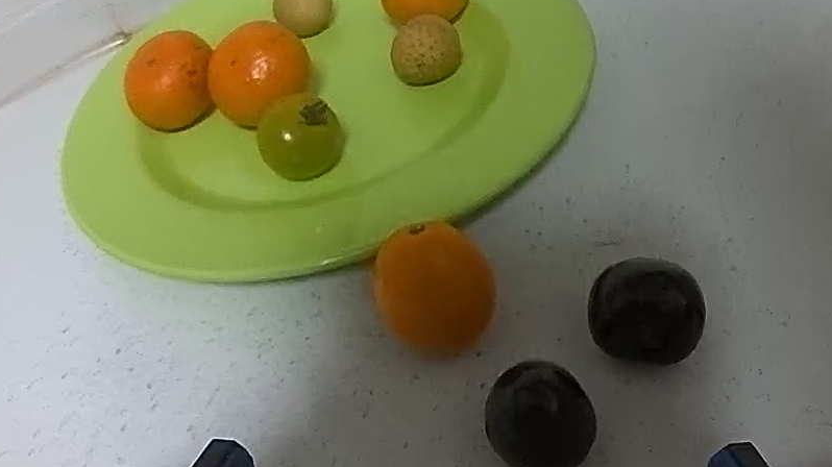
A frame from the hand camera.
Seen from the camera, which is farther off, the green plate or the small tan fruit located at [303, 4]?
small tan fruit
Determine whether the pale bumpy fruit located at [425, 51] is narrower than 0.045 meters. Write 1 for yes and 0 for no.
1
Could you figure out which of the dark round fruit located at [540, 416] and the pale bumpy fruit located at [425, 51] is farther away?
pale bumpy fruit
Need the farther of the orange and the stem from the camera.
stem
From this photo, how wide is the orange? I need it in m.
0.034
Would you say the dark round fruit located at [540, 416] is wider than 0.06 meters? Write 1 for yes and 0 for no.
0
